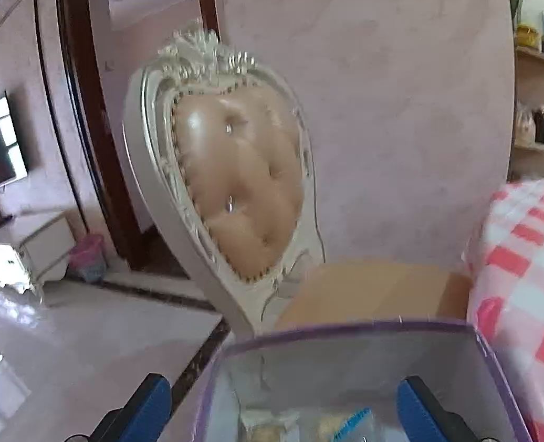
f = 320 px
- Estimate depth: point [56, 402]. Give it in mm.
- Maybe 993 mm.
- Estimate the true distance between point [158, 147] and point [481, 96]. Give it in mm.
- Looks like 967 mm.
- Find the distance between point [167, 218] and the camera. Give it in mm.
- The depth is 399 mm.
